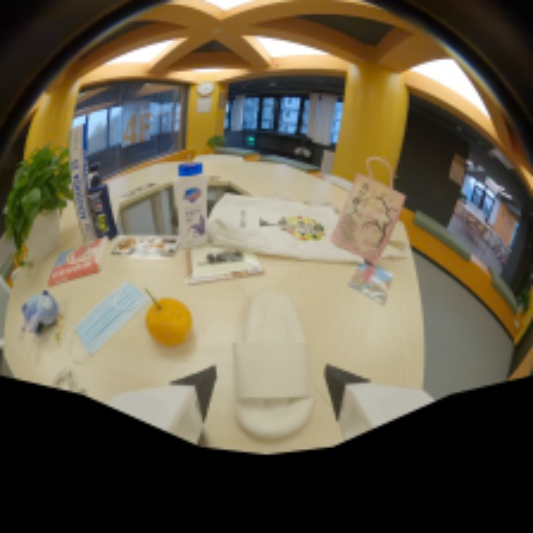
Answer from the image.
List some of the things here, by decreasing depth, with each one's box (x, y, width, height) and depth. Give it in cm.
- green potted plant: [207, 136, 19, 16], 383.1 cm
- white tote bag: [207, 193, 157, 71], 57.8 cm
- pink paper gift bag: [331, 157, 74, 107], 48.8 cm
- white tube bottle: [174, 162, 35, 85], 39.1 cm
- blue face mask: [76, 281, 74, 74], 33.2 cm
- orange fruit: [145, 297, 48, 48], 25.6 cm
- white slide slipper: [233, 290, 81, 148], 23.9 cm

